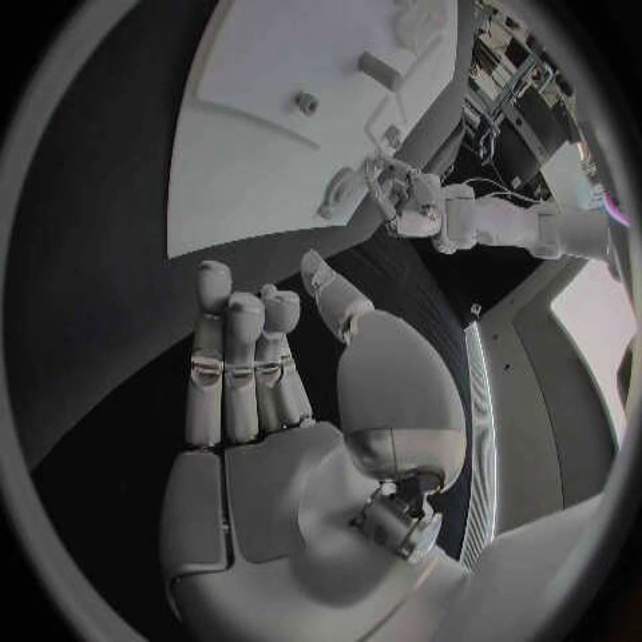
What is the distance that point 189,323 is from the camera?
225 mm

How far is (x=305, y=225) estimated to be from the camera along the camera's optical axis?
27.2 cm

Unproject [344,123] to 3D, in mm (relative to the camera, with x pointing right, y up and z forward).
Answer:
(33, 178, 155)

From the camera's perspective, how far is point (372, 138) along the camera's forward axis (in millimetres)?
204

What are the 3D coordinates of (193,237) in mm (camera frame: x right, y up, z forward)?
(-112, 61, 136)

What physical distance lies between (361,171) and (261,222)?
19.3 centimetres

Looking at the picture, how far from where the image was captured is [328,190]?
24.1cm

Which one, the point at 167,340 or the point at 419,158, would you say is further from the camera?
the point at 419,158

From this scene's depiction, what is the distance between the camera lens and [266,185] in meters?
0.160

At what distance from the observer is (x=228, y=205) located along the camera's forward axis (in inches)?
5.65

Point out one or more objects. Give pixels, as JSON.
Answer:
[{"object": "board", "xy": [254, 122]}]

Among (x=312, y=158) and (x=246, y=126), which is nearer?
(x=246, y=126)

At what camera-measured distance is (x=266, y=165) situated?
141 millimetres

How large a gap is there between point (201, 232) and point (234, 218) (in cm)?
3.6

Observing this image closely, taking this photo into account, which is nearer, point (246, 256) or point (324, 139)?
point (324, 139)

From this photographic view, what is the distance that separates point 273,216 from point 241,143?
0.319 ft

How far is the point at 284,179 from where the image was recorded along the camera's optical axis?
0.171m

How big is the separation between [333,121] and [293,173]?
64mm
